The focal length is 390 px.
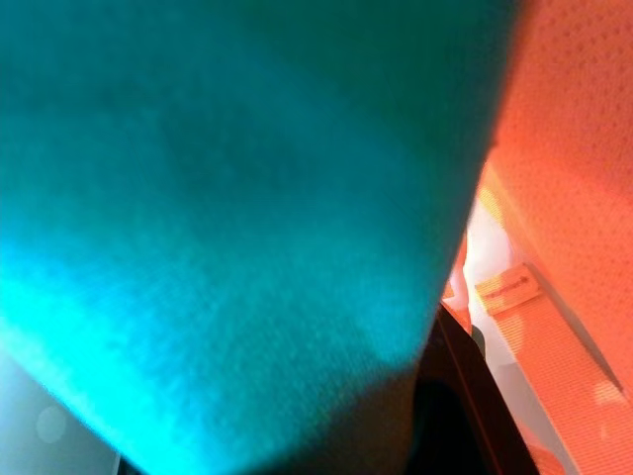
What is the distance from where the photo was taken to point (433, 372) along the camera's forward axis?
6.3cm

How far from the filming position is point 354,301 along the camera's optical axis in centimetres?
5.7

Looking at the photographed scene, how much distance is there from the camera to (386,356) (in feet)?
0.20

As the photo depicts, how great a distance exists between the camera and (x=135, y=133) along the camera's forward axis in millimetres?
47

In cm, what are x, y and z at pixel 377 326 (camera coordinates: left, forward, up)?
(-1.0, 5.9, -1.3)

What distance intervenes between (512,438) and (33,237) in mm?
71

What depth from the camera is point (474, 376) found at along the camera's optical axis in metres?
0.06

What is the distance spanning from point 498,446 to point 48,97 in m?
0.07

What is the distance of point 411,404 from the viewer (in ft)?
0.21

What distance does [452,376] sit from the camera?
0.06 m

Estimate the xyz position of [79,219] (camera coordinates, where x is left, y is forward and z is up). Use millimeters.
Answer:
(27, 46, 2)

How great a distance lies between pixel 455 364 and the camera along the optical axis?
0.06 m

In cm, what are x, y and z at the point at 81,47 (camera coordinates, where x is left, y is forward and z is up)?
(2.3, 3.9, 1.9)

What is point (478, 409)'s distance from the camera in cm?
6.1
